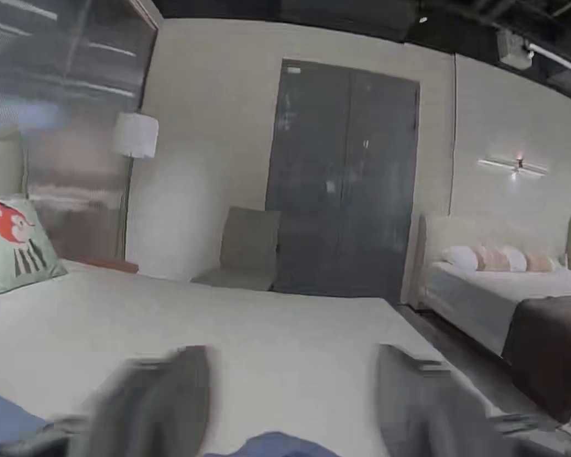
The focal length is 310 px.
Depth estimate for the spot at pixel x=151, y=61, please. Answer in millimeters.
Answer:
2747 millimeters from the camera.
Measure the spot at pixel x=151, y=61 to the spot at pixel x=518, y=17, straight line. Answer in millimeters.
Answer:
About 4502 millimeters, straight-line.
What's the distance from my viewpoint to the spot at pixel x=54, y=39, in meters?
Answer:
It's 1.376 meters away.
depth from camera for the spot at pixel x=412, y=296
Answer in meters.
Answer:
Depth: 2.960 meters.
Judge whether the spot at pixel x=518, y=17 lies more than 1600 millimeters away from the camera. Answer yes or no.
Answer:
yes
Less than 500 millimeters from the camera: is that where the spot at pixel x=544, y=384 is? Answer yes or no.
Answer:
no
